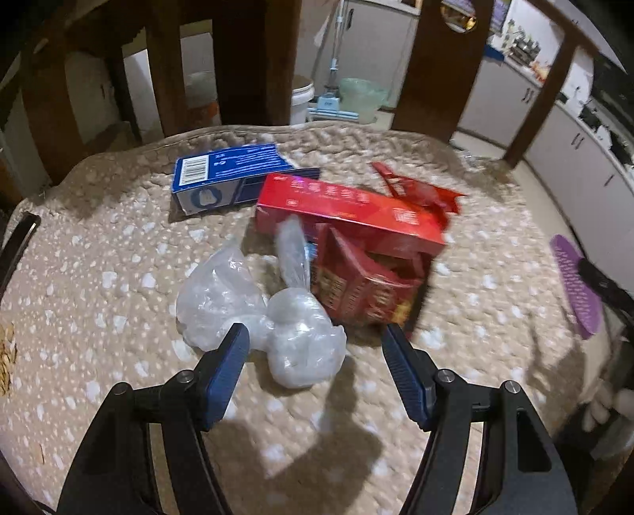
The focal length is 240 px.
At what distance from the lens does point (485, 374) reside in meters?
0.144

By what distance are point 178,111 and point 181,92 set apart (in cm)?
2.0

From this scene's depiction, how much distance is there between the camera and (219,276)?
0.136 metres

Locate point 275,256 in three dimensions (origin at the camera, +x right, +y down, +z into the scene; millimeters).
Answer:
(-30, -6, 176)

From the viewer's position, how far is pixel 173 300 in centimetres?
14.9

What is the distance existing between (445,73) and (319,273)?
0.872ft

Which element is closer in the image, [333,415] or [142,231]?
[333,415]

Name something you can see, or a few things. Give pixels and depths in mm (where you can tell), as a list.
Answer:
- long red box (349,214): 154 mm
- torn dark red carton (365,285): 121 mm
- blue box (230,174): 180 mm
- red wrapper (419,190): 170 mm
- clear plastic bag (277,317)
- beige spotted cushion (118,285): 149 mm

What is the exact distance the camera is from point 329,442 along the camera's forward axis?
116 mm

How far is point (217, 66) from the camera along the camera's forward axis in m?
0.182

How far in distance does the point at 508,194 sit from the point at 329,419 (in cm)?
38.9

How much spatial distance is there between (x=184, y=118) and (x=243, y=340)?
21.9 cm

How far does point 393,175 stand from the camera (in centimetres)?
19.9

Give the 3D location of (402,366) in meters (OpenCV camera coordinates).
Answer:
(0.034, 0.040, 0.086)

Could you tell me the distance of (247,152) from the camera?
198 mm

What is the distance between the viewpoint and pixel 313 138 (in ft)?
0.775

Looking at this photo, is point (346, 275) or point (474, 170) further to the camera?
point (474, 170)

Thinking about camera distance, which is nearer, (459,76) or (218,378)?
(218,378)
